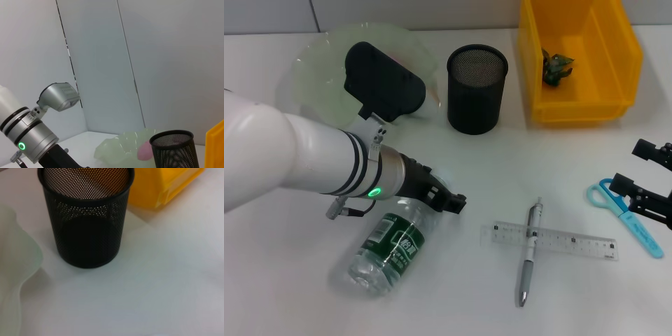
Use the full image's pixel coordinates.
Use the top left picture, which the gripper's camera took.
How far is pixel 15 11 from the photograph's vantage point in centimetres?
88.3

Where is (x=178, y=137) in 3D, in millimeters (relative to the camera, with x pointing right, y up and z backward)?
(128, -108, -429)

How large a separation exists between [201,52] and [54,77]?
655mm

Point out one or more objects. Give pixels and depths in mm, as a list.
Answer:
- pink peach (143, 152): 534 mm

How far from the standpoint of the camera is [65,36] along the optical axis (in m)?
1.010

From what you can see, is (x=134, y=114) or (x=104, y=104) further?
(x=104, y=104)

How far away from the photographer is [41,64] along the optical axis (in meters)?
0.933

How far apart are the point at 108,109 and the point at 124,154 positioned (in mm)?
293

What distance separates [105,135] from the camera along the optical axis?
902 mm

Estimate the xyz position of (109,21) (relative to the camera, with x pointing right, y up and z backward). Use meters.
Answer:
(-0.018, 0.224, -0.760)

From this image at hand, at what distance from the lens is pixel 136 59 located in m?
0.700

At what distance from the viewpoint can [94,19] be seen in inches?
32.29

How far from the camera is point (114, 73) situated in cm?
80.0

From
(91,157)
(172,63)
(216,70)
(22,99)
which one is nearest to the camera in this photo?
(216,70)

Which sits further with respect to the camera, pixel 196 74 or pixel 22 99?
pixel 22 99

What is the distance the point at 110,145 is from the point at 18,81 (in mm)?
496

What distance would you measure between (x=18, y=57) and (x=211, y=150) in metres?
0.798

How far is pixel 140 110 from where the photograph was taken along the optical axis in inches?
29.26
